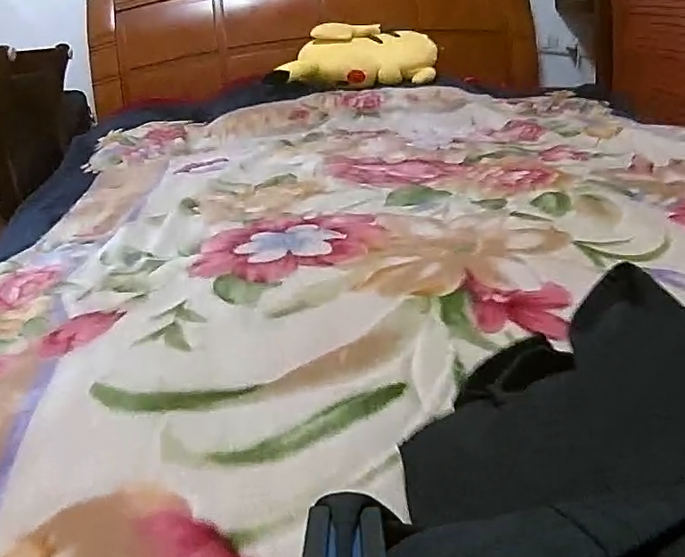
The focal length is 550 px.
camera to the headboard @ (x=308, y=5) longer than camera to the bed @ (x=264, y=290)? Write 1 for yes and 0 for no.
1
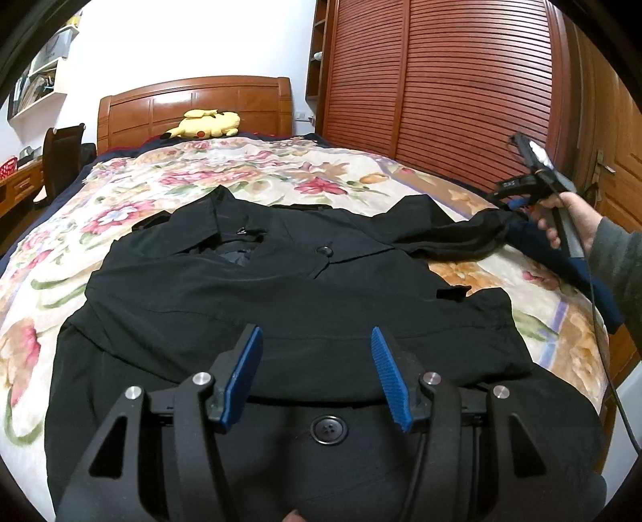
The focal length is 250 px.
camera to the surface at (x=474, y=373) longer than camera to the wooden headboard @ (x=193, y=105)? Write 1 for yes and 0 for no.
0
